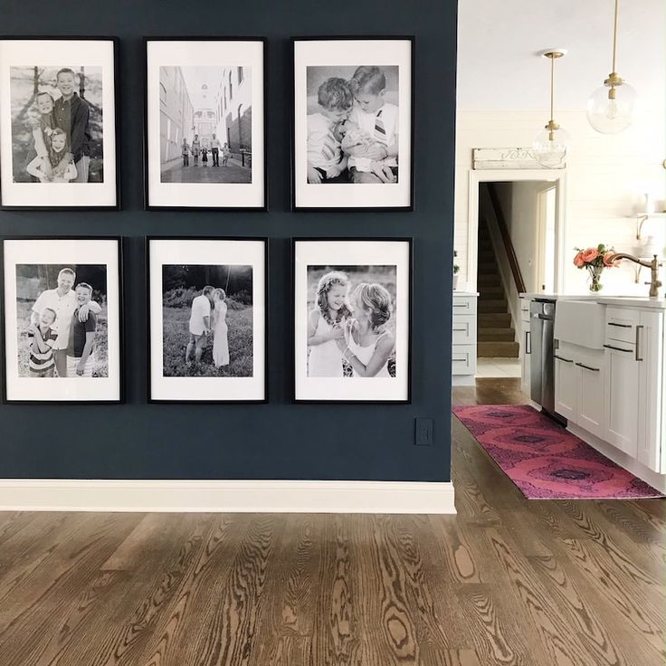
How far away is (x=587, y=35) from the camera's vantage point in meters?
5.18

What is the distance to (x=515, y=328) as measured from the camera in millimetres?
9555

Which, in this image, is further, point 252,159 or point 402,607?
point 252,159

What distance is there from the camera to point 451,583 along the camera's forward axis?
2350 millimetres

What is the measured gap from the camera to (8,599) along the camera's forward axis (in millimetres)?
2219

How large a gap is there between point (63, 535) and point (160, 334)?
3.05 feet

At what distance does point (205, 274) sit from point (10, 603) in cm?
149

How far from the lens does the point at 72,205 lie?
3.02 metres

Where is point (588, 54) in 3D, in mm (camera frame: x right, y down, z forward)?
(2117, -2304, 5625)

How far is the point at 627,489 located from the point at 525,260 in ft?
22.6

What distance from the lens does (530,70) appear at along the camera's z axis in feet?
19.9

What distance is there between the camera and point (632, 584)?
2344 millimetres

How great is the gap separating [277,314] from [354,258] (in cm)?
43

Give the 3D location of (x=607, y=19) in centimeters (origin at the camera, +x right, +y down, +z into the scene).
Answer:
(196, -224, 484)

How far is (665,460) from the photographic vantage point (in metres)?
3.26

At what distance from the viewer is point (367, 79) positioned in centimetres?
296

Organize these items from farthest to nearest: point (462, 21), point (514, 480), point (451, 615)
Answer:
point (462, 21), point (514, 480), point (451, 615)

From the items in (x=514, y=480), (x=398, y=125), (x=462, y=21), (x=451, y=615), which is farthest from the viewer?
(x=462, y=21)

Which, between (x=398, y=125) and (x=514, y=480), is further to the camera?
(x=514, y=480)

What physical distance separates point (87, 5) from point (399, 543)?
2667 millimetres

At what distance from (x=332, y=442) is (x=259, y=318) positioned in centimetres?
65

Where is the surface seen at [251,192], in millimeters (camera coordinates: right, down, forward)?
(-364, -625, 3016)
